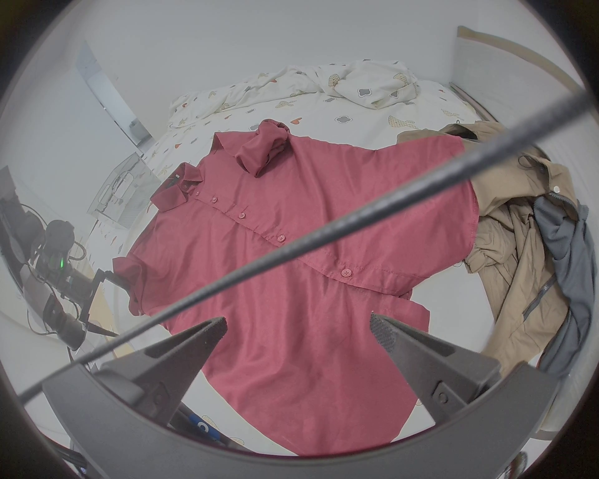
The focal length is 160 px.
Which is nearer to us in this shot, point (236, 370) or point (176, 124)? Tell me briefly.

It looks like point (236, 370) is nearer.

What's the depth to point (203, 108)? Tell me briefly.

About 72.5 cm.

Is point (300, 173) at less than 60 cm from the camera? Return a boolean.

True

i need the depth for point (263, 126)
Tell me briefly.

Somewhere near 28.4 cm.

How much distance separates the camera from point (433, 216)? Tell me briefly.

Maybe 16.6 cm.

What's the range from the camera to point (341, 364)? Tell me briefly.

13.4 cm, roughly.

